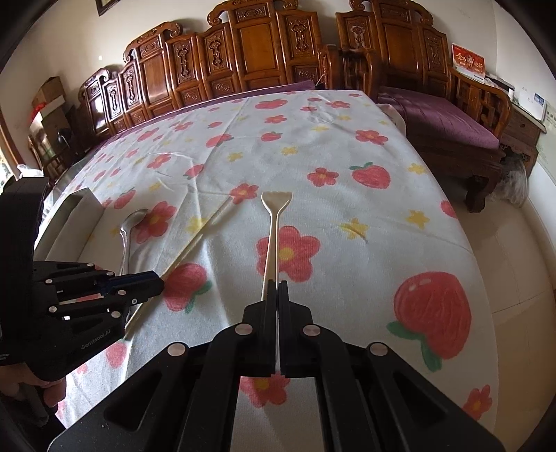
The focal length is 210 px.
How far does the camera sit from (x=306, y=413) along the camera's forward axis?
0.10 meters

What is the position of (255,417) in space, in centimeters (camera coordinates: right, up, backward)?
(-1.4, -12.2, -10.4)

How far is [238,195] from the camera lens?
24.0cm

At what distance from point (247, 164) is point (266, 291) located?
21.3cm

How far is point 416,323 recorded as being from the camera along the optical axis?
0.12m

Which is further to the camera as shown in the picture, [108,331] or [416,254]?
[416,254]

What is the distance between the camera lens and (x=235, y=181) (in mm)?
259

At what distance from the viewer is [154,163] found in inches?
13.92

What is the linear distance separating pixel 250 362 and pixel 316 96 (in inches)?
21.79

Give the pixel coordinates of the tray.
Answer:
(75, 209)

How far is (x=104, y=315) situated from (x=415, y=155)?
1.263 feet

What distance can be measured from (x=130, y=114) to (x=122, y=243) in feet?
5.02

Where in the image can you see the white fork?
(273, 236)

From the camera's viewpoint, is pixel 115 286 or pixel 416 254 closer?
pixel 115 286

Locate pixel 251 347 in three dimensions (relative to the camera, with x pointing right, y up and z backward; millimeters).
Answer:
(-10, -44, -75)

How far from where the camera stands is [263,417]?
0.10 metres

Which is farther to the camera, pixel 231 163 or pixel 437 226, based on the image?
pixel 231 163

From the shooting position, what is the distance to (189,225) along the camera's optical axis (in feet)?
0.73

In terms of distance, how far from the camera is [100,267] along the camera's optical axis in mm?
208
